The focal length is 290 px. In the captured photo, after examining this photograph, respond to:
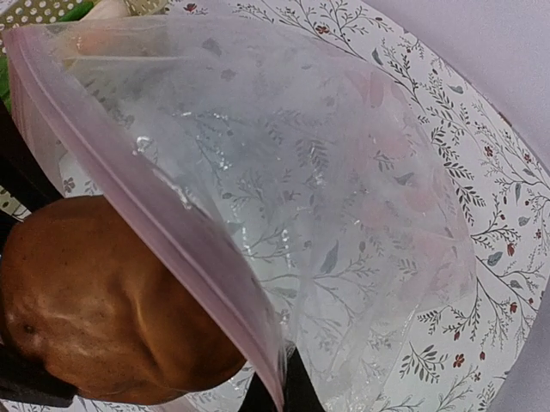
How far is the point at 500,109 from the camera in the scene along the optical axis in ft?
1.070

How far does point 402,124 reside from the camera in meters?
0.300

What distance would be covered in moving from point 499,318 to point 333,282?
0.224 m

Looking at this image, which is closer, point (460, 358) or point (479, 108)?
point (460, 358)

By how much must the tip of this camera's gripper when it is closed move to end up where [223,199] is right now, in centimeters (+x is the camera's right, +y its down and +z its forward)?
(-4.6, -5.6, 15.7)

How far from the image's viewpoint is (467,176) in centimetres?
29.1

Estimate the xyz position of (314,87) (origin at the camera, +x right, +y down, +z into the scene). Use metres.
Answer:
(0.041, -0.124, 0.295)

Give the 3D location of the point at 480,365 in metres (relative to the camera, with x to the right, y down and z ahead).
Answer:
(0.239, 0.188, 0.248)

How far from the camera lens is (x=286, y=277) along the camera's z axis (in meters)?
0.250

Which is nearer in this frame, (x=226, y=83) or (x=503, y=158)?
(x=226, y=83)

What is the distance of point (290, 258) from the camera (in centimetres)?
25.5

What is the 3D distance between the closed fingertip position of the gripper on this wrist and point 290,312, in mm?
158

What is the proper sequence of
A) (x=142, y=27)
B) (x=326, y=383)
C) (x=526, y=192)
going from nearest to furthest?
(x=326, y=383) → (x=142, y=27) → (x=526, y=192)

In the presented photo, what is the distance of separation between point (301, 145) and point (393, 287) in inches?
6.55

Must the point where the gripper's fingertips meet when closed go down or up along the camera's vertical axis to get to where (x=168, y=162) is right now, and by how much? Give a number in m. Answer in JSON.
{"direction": "up", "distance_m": 0.088}

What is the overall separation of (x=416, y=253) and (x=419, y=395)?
0.155 metres

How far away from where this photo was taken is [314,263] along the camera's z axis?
25.9 centimetres

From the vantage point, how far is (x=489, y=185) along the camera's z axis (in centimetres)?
29.3

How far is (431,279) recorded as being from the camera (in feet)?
0.875

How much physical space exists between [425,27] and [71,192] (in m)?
0.475

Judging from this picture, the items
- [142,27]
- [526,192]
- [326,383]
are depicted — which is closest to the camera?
[326,383]

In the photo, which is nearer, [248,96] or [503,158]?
[248,96]

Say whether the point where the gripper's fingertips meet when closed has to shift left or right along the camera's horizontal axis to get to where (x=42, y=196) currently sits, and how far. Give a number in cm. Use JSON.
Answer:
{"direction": "left", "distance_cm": 7.9}

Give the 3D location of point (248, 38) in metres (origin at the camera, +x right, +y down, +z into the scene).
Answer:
(-0.031, -0.186, 0.291)

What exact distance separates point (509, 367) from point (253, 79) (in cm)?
46.5

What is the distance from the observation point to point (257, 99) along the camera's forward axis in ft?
0.910

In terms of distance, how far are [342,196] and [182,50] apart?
0.223 meters
